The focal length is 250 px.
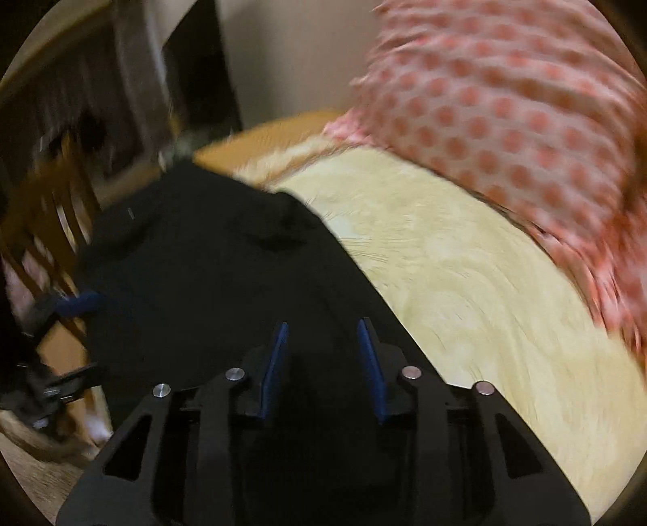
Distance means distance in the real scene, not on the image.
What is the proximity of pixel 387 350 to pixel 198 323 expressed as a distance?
145 mm

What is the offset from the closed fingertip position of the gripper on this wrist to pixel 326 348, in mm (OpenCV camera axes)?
(1, 16, 20)

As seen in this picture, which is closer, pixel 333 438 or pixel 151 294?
pixel 333 438

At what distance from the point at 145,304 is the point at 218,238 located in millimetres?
96

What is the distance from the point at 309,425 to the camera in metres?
0.12

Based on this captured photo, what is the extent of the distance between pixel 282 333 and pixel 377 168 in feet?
0.92

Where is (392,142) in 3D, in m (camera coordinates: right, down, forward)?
(0.113, -0.197, 0.361)

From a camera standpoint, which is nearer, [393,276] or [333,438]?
[333,438]

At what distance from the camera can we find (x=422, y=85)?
0.26 metres

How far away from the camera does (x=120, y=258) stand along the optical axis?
22.9 centimetres

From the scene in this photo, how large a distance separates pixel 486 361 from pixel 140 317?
0.28 m

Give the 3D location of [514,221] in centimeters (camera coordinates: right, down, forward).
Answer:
(22.8, -5.0, 22.9)

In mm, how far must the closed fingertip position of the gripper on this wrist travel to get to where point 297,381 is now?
39

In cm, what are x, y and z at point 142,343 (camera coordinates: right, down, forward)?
(-14.8, 6.6, 15.8)

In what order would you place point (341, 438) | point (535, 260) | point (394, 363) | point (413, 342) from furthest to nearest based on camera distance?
point (535, 260)
point (413, 342)
point (341, 438)
point (394, 363)

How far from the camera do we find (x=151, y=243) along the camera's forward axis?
238 millimetres

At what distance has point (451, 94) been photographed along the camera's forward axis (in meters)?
0.24

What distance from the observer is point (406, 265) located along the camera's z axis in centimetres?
20.7

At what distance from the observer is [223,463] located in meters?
0.04

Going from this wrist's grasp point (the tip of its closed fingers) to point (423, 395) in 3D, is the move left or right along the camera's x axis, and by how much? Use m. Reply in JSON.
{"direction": "right", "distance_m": 0.029}

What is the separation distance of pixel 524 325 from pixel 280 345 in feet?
0.63

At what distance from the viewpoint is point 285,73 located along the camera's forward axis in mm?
650

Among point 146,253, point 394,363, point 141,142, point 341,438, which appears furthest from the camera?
point 141,142

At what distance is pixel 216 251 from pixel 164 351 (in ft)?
0.33

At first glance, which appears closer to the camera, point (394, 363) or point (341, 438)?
point (394, 363)

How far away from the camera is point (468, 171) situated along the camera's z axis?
10.74 inches

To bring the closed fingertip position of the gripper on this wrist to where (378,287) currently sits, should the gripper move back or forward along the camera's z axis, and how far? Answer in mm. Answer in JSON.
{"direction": "forward", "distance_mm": 65}
